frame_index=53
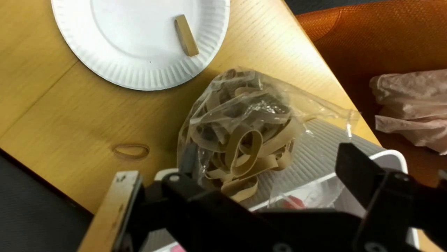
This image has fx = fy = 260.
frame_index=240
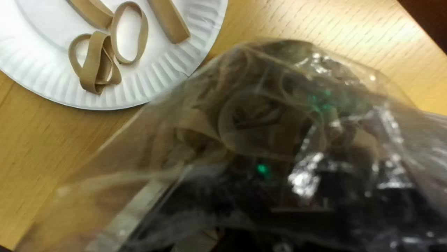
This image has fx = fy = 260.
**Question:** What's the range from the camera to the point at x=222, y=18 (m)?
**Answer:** 0.218 m

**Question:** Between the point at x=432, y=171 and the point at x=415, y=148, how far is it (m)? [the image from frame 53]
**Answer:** 0.056 m

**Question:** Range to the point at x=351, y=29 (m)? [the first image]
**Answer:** 0.485 m

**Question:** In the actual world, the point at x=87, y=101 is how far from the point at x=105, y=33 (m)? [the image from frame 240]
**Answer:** 0.063 m

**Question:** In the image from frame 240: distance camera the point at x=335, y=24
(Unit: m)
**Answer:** 0.237 m

